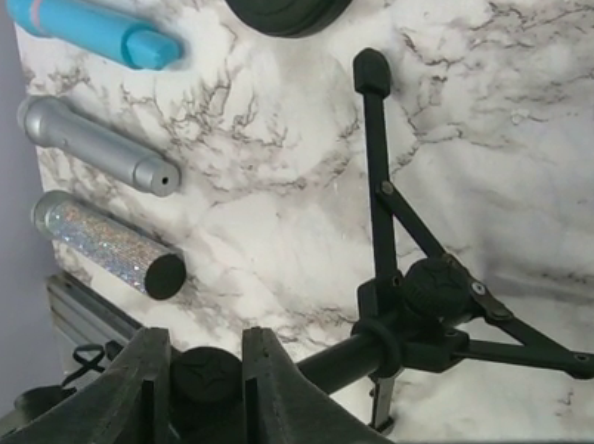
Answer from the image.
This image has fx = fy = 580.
Q: Should you shift left or right to be lined up with the tripod hub?
A: right
Q: What lateral offset do the fingertips have to make up to be aligned with the glittery tube at 113,245, in cm?
A: left: 9.0 cm
Q: Tell me whether the round black knob or the blue tube at 89,25 is closer to the end effector's fingertips.
A: the round black knob
Q: Sideways adjustment for the silver tube at 98,146, in cm?
A: left: 9.8 cm
Q: Camera distance of the silver tube at 98,146, in cm?
A: 45.8 cm
